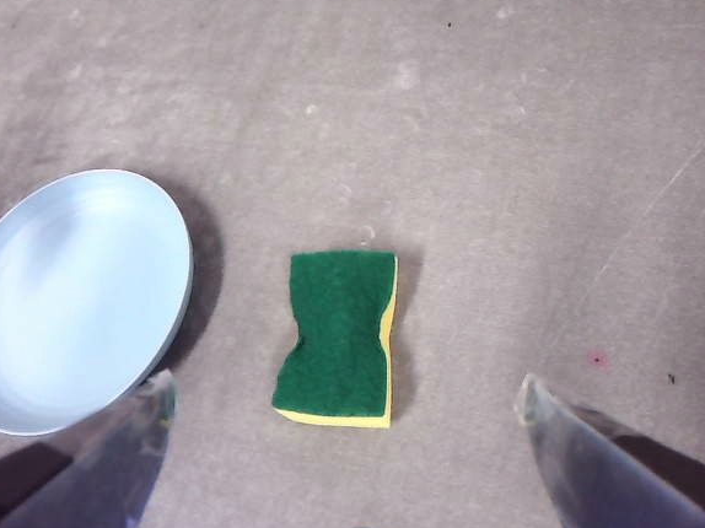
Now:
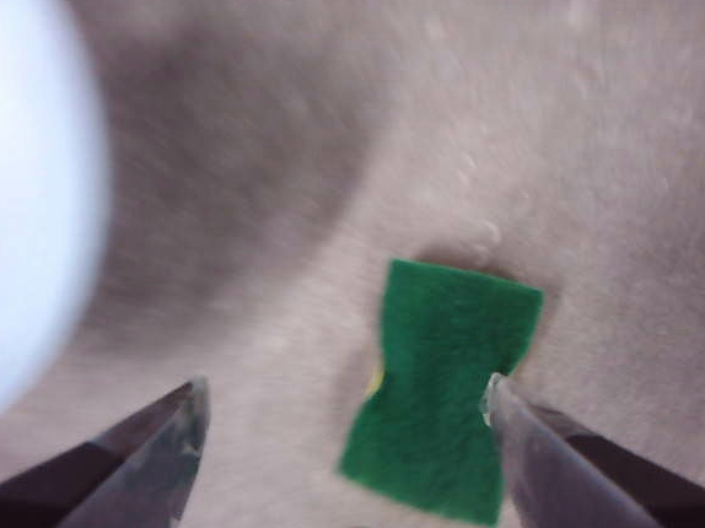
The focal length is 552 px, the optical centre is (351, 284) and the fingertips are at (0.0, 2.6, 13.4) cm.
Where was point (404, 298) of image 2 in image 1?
[302, 278]
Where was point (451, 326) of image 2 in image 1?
[334, 287]
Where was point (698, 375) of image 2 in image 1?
[524, 294]
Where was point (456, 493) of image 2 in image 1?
[352, 397]
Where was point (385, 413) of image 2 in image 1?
[300, 357]
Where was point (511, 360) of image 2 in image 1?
[380, 303]
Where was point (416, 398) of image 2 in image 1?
[320, 342]
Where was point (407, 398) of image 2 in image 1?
[312, 342]
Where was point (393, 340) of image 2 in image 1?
[300, 309]
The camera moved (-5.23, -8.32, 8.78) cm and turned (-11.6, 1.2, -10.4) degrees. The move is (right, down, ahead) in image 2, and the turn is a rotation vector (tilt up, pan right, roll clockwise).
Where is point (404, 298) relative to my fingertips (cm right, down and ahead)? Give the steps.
Same point in image 1: (302, 278)
Lens distortion: small
Without the rotation = (302, 278) rotated by (11.6, -1.2, 10.4) degrees = (301, 155)
Disparity in y = 155 - 298 = -143 px
Pixels from centre = 155 - 284 = -129 px
Depth = (focal length * move down - pixels from centre * move ahead) / disparity = (552 * (-8.32) - (-129) * 8.78) / (-143) = (-4592.64 - (-1132.62)) / (-143) = -3460.02 / (-143) = 24.2 cm
Right of the camera = (x - centre x) * depth / focal length = (404 - 351) * 24.2 / 552 = 2.3 cm
Down from the camera = (y - centre y) * depth / focal length = (298 - 284) * 24.2 / 552 = 0.6 cm
Offset = (right, down, depth) - fingertips = (2.3, 0.6, 24.2) - (0.0, 2.6, 13.4) = (2.3, -2.0, 10.8) cm
Is that point where the fingertips would close? no
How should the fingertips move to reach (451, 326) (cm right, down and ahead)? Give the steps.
Same point in image 1: (334, 287)
Lens distortion: small
Without the rotation = (334, 287) rotated by (11.6, -1.2, 10.4) degrees = (332, 170)
Disparity in y = 170 - 326 = -156 px
Pixels from centre = 170 - 284 = -114 px
Depth = (focal length * move down - pixels from centre * move ahead) / disparity = (552 * (-8.32) - (-114) * 8.78) / (-156) = (-4592.64 - (-1000.92)) / (-156) = -3591.72 / (-156) = 23.0 cm
Right of the camera = (x - centre x) * depth / focal length = (451 - 351) * 23.0 / 552 = 4.2 cm
Down from the camera = (y - centre y) * depth / focal length = (326 - 284) * 23.0 / 552 = 1.8 cm
Offset = (right, down, depth) - fingertips = (4.2, 1.8, 23.0) - (0.0, 2.6, 13.4) = (4.2, -0.8, 9.6) cm
Is that point where the fingertips would close? no
